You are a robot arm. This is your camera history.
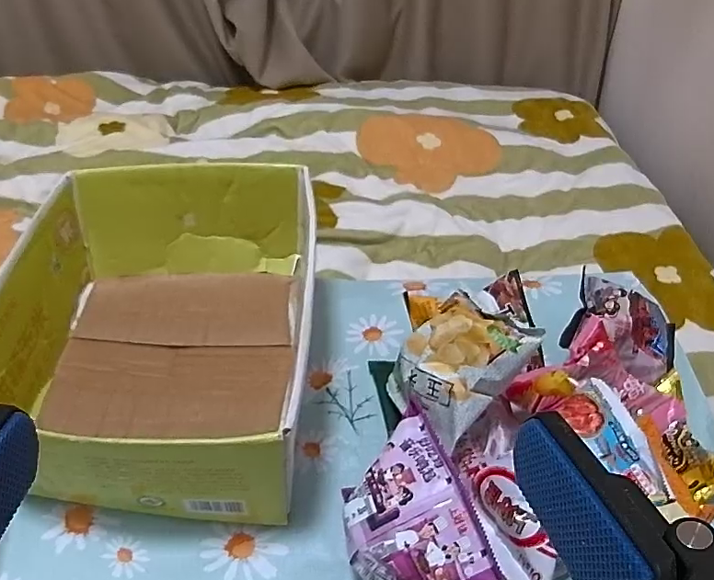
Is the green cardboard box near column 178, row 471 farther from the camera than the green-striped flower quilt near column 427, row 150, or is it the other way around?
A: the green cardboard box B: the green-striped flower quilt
B
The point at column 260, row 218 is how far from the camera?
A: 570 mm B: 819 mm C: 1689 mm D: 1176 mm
A
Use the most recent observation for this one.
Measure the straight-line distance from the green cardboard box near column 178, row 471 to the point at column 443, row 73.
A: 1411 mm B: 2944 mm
A
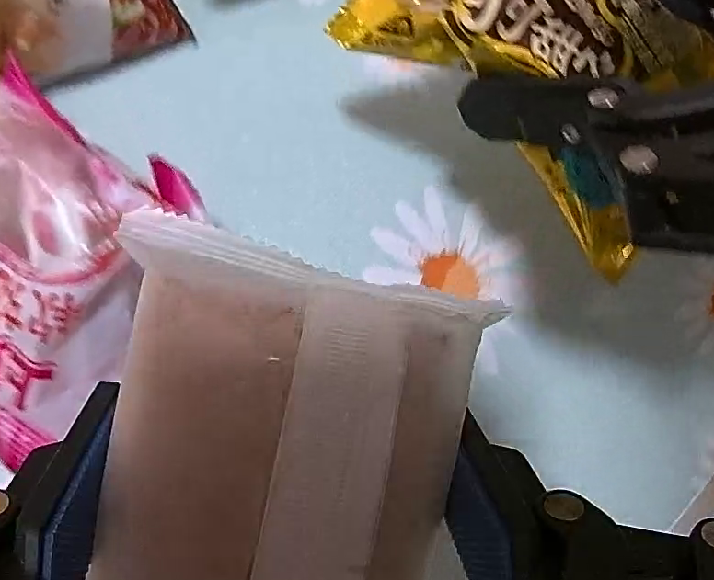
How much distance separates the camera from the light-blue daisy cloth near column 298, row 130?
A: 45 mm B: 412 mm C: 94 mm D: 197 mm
D
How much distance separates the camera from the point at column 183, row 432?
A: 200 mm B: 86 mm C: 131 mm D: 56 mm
B
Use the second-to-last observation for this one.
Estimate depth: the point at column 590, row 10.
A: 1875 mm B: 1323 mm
B
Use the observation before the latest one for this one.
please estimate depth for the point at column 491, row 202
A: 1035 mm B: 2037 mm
A
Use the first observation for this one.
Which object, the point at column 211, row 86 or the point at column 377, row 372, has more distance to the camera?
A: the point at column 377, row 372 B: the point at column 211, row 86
B
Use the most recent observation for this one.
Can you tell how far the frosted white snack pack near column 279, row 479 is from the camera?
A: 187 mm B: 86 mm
B
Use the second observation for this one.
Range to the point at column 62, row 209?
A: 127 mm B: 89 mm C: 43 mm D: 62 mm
A
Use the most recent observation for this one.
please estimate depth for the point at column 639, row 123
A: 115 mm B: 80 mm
A
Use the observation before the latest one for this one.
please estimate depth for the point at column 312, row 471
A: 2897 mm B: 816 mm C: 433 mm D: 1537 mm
C
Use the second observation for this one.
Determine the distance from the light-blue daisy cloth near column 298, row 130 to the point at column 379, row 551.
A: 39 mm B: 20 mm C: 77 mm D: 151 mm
D
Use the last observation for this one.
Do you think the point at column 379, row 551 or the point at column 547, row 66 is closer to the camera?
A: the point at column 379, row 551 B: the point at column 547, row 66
A
